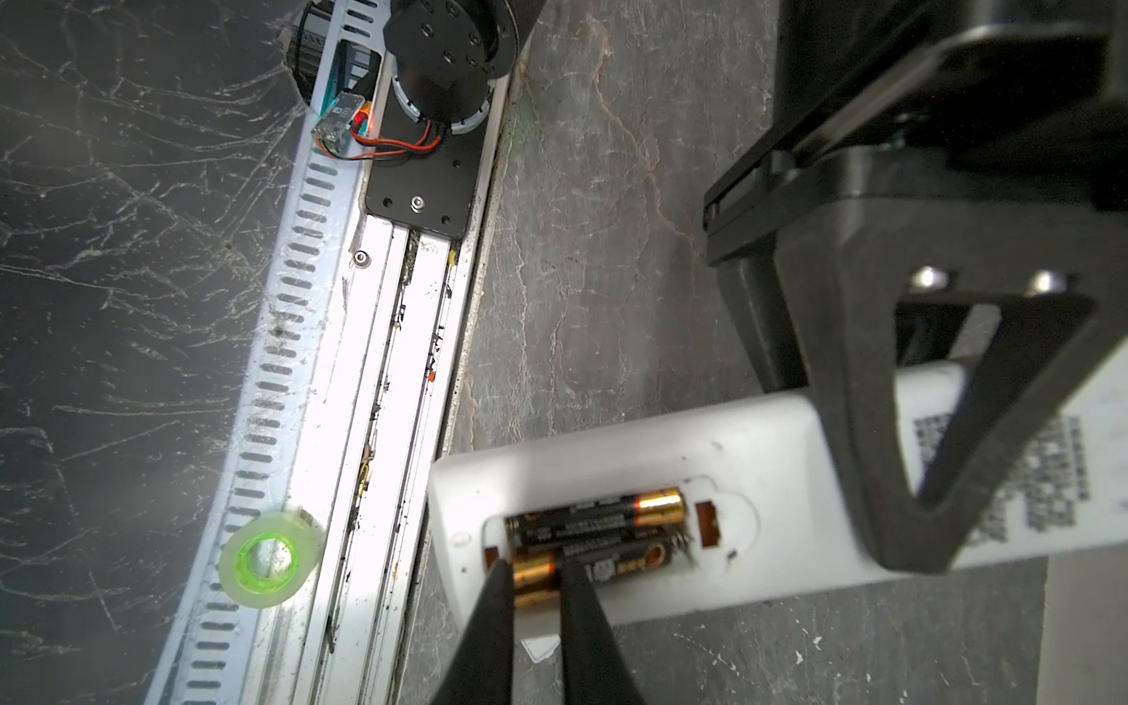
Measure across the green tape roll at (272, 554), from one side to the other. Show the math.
True size ≈ 5.0 cm
Edge pixels: (233, 534), (302, 583)
Apparent size = √((302 - 233)² + (583 - 534)²) = 85 px
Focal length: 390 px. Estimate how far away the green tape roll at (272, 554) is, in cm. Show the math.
Distance = focal length · true size / apparent size = 390 · 5.0 / 85 = 22.9 cm
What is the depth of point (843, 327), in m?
0.076
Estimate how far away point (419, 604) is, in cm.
28.0
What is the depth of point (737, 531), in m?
0.095
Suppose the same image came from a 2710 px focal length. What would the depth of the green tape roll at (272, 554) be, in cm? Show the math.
Distance = focal length · true size / apparent size = 2710 · 5.0 / 85 = 159.4 cm
